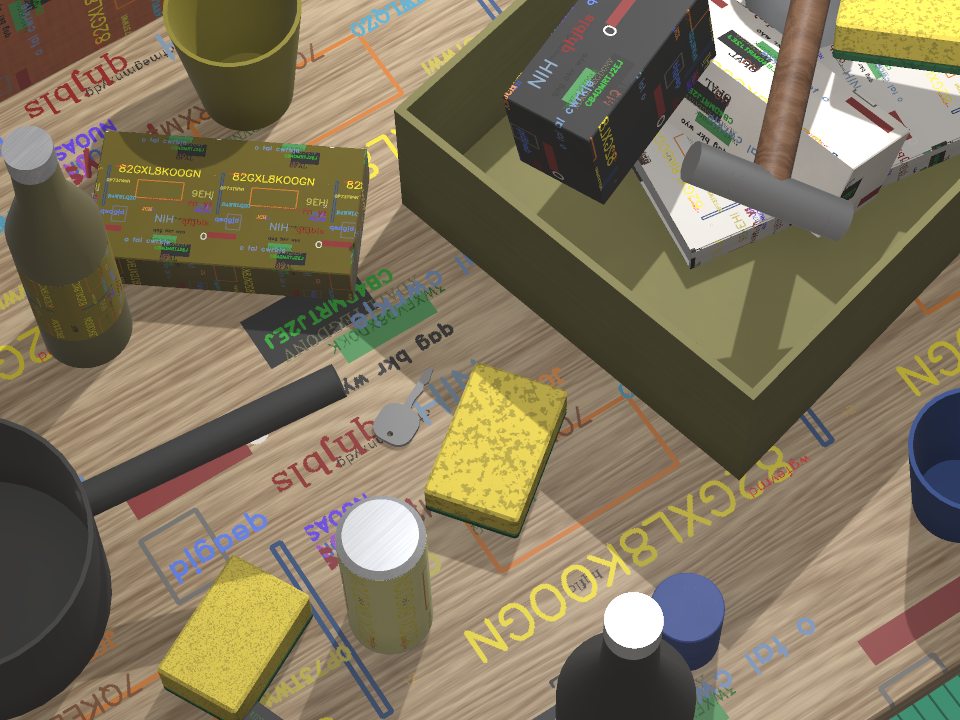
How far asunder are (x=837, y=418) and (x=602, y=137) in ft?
0.803

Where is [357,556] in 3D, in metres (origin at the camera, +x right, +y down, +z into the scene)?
(-0.071, 0.113, 1.508)

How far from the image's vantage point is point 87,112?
180.1 cm

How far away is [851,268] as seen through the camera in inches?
68.27

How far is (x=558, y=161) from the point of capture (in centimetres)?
166.0

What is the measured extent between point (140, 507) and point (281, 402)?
0.156 metres

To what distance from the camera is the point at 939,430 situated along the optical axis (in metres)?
1.636

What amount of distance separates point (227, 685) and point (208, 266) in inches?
11.38

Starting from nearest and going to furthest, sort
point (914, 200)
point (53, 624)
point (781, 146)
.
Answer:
point (53, 624), point (781, 146), point (914, 200)

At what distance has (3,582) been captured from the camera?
5.394 ft

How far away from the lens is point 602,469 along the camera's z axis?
1.676 meters

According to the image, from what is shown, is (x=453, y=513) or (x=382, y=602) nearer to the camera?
(x=382, y=602)

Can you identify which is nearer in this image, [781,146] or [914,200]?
[781,146]

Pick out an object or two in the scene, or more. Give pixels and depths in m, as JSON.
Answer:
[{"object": "cylinder", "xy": [691, 616], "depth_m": 1.574}, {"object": "sponge", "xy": [496, 450], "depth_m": 1.650}]

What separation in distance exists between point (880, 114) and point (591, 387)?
262mm

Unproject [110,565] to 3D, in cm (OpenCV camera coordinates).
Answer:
(-23.4, 13.0, 165.2)

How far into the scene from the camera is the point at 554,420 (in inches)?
65.34

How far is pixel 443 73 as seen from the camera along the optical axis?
1669 mm
